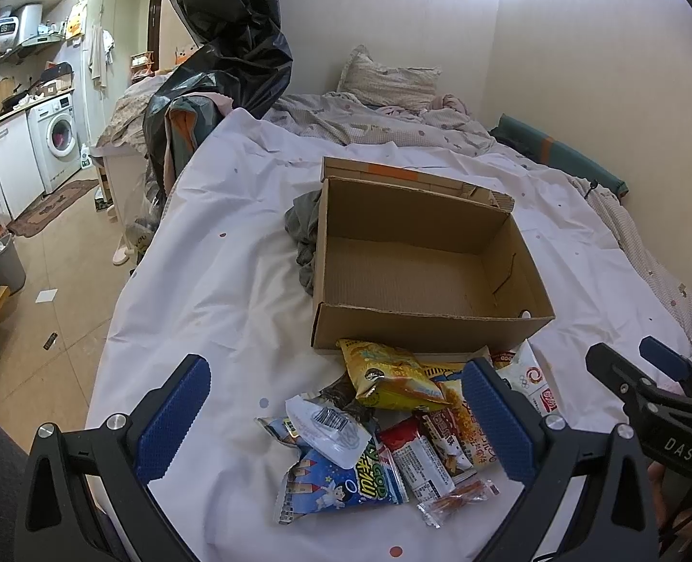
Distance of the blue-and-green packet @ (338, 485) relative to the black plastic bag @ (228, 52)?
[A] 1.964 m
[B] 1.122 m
B
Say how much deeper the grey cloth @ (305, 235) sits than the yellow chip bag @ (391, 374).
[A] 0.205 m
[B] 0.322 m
A
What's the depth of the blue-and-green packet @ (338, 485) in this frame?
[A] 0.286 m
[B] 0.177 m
B
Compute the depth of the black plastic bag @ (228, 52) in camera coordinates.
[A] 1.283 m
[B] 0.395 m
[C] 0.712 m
C
